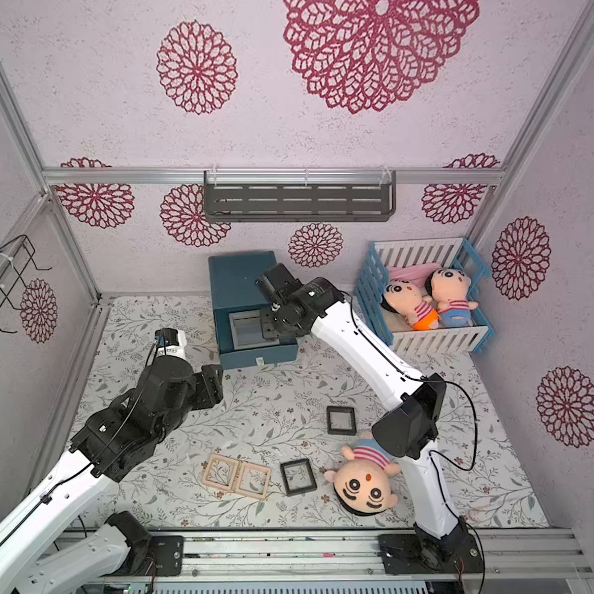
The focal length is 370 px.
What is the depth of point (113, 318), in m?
1.185
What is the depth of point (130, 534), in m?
0.652
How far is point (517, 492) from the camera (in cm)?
84.2
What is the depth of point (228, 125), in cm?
87.2
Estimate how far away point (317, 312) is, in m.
0.580
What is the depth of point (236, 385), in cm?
101.9
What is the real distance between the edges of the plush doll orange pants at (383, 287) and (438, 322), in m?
0.180
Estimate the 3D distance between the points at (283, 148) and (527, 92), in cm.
55.2
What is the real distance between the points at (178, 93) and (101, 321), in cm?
70.6
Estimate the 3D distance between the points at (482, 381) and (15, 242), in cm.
122.8
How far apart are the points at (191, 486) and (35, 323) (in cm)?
57.9
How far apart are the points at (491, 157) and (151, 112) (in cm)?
85.5
